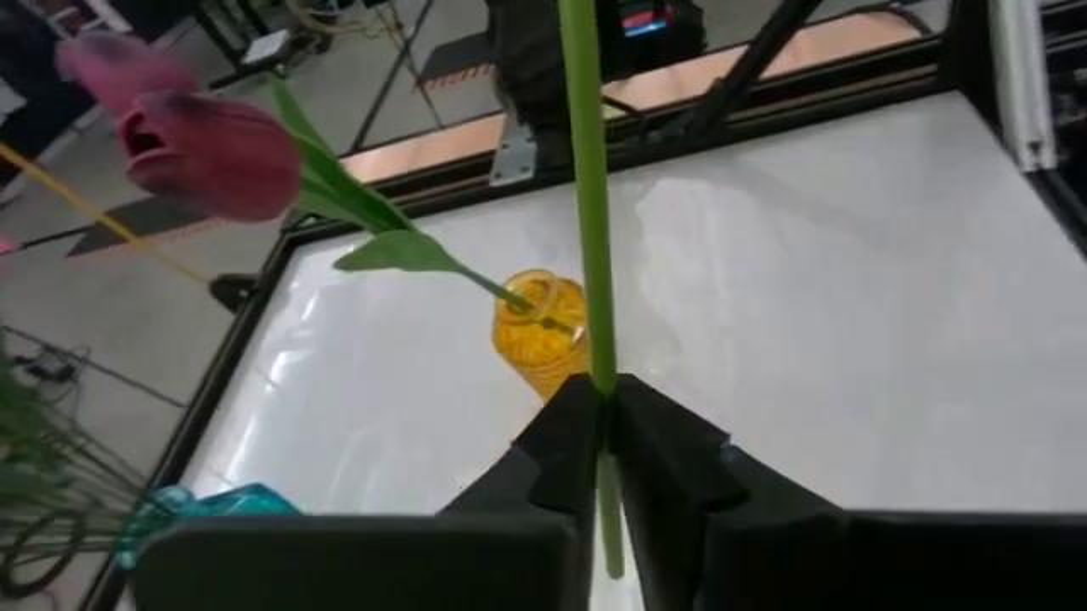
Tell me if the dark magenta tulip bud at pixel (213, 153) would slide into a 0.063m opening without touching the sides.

Yep.

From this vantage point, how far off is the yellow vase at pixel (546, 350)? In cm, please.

I'd estimate 35.3cm.

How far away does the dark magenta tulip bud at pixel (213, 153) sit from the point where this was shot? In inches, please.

5.9in or so.

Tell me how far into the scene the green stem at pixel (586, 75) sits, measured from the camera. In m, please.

Depth: 0.078m.

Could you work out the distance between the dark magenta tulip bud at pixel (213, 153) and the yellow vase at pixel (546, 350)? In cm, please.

Approximately 23.3cm.

